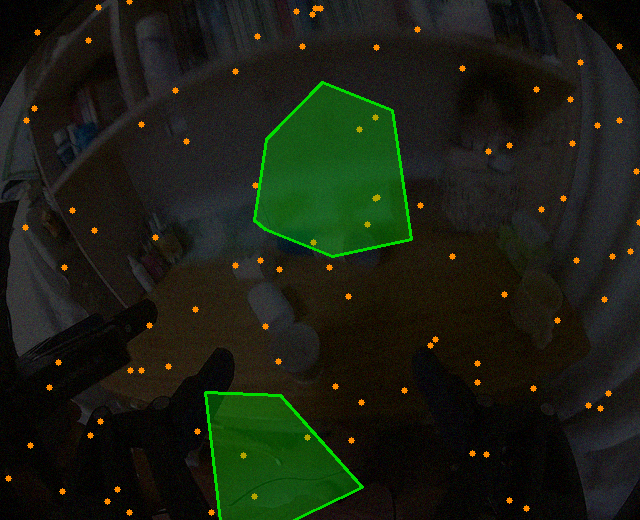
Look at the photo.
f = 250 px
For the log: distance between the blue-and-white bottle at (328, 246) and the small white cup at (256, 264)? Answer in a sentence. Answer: The blue-and-white bottle at (328, 246) and the small white cup at (256, 264) sit about 6.4 inches from each other.
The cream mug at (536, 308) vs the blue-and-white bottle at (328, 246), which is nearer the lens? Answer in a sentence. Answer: Between the cream mug at (536, 308) and the blue-and-white bottle at (328, 246), the one closer to the camera is the cream mug.
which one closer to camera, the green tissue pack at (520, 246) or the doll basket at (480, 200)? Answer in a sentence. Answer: Of the green tissue pack at (520, 246) and the doll basket at (480, 200), nearest the camera position is the green tissue pack.
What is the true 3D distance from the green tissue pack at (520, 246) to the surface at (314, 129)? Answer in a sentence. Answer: The direct distance between the green tissue pack at (520, 246) and the surface at (314, 129) works out to 21.9 inches.
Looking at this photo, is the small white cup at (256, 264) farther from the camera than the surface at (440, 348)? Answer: yes
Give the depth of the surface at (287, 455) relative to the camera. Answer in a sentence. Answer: The estimated depth of the surface at (287, 455) from the camera is 34.3 inches.
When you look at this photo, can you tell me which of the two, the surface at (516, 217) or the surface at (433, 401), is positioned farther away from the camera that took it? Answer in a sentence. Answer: Between the surface at (516, 217) and the surface at (433, 401), the greater distance from the camera belongs to the surface at (516, 217).
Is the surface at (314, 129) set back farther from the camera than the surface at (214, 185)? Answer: no
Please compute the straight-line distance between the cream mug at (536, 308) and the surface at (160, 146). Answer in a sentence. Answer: The direct distance between the cream mug at (536, 308) and the surface at (160, 146) works out to 37.9 inches.
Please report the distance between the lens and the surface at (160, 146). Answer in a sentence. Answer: Along the camera's viewing axis, the surface at (160, 146) is 20.7 inches out.
